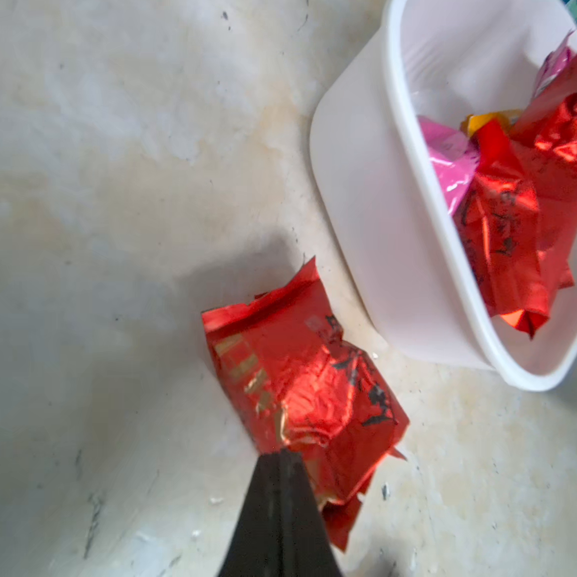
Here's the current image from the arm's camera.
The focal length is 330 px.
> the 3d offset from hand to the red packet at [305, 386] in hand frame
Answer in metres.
0.006 to the right, 0.007 up, 0.023 forward
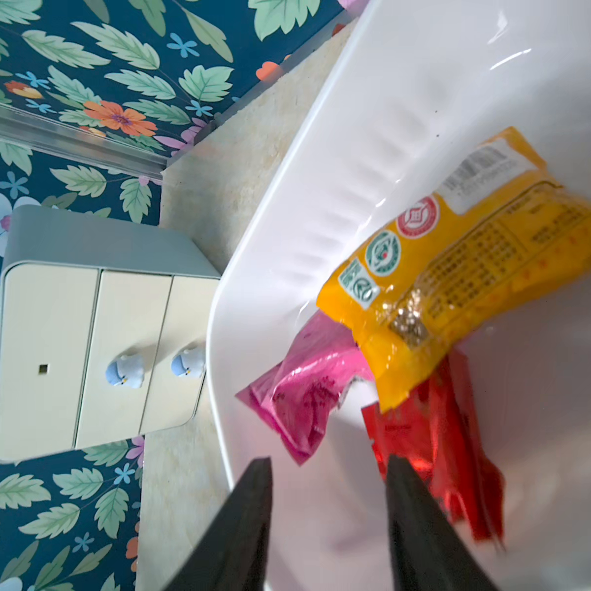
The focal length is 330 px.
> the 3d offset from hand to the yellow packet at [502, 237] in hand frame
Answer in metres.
0.057 to the right, 0.056 up, 0.035 forward
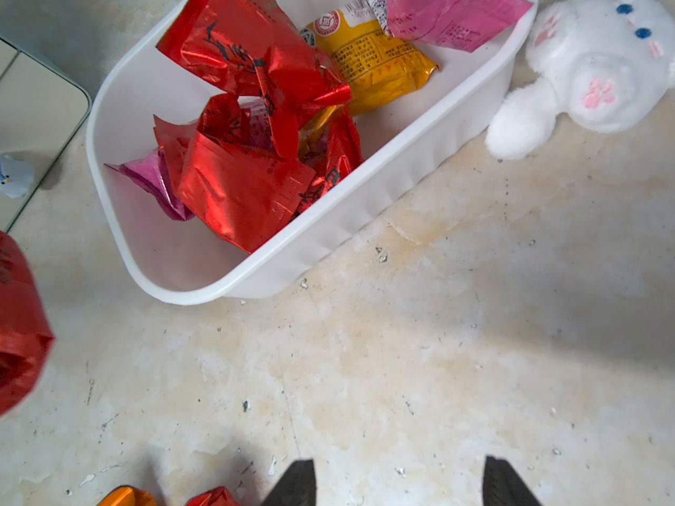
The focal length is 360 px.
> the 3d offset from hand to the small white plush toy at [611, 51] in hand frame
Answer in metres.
0.107 to the right, 0.102 up, 0.135 forward
